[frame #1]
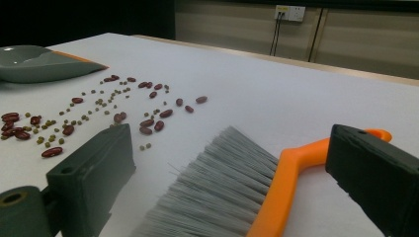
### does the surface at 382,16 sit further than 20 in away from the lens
yes

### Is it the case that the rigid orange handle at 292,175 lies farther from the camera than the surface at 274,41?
no

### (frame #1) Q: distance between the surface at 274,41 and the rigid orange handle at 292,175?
about 56 in

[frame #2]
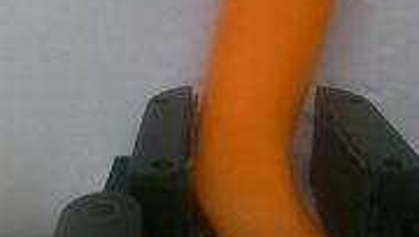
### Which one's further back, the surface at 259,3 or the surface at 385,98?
the surface at 385,98

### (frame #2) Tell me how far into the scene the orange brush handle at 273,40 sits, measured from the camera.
about 3 in

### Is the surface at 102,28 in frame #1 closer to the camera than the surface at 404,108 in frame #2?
no

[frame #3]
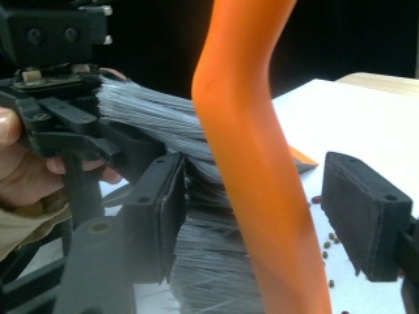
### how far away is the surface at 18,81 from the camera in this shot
about 7 in

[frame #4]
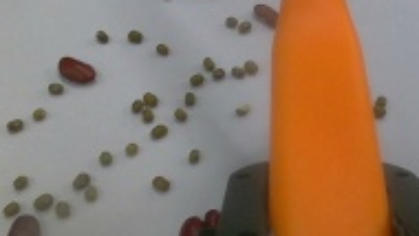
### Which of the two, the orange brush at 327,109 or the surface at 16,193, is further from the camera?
the surface at 16,193

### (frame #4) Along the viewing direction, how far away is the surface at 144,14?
about 9 in

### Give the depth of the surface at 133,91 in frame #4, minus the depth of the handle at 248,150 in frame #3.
4 in

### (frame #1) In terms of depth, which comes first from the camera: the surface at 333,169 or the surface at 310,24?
the surface at 333,169

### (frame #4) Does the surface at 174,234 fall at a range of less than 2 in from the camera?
no

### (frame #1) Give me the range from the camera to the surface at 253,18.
about 55 in

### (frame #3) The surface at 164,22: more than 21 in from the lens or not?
yes

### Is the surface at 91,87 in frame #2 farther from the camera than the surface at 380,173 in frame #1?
yes

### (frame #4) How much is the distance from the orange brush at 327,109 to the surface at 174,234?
about 3 in

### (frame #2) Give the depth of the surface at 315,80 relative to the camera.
about 5 in

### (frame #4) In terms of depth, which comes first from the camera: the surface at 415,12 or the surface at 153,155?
the surface at 153,155

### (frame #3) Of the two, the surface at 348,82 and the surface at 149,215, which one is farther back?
the surface at 348,82

